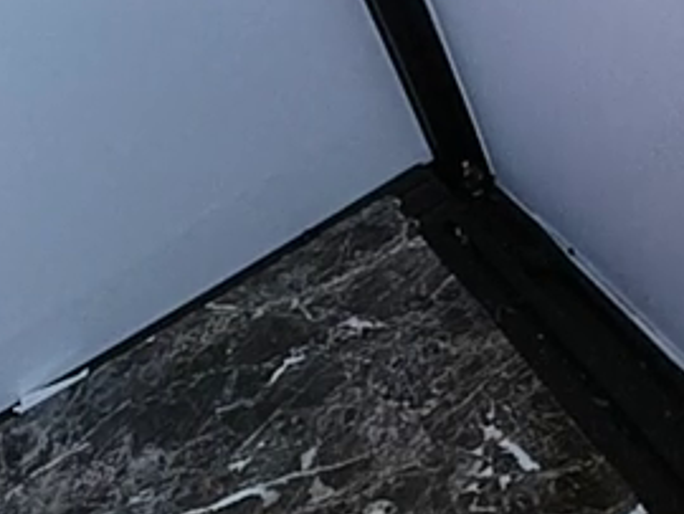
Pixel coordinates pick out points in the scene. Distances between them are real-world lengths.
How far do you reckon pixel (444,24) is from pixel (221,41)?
140 millimetres.

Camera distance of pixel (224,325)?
560 millimetres.

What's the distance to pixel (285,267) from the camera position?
578 millimetres.

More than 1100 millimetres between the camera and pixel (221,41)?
No.

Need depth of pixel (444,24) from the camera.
526 millimetres.

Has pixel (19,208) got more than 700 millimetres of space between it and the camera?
No.

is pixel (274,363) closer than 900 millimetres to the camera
Yes.

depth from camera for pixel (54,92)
507 millimetres.

